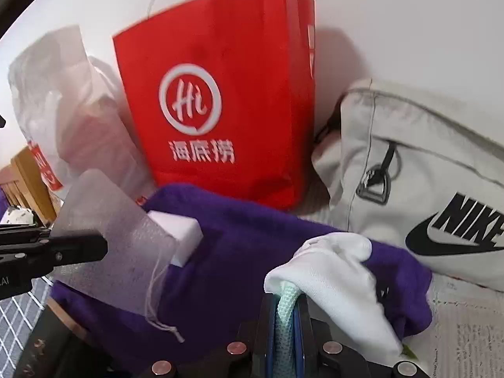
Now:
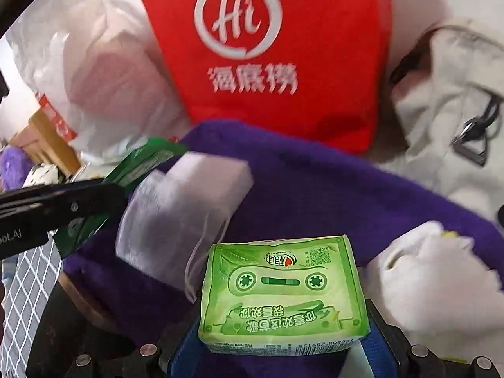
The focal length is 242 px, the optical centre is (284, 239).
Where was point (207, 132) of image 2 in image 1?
[168, 194]
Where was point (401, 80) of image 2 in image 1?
[322, 141]
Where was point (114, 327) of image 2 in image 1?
[93, 341]
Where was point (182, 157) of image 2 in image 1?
[148, 215]
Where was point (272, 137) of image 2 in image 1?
[218, 199]
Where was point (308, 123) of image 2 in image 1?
[245, 186]
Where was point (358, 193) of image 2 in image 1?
[284, 240]
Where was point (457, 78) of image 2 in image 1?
[361, 133]
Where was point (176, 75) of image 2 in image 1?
[144, 144]
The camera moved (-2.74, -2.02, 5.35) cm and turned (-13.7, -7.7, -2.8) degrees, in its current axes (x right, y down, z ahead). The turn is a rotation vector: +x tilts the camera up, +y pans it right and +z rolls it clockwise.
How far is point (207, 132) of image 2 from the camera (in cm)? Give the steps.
In image 1: (168, 194)
Lens distortion: too large to triangulate
Depth ≈ 24.4 cm
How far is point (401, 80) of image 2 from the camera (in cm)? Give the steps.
In image 1: (322, 141)
Lens distortion: too large to triangulate
Depth ≈ 17.8 cm
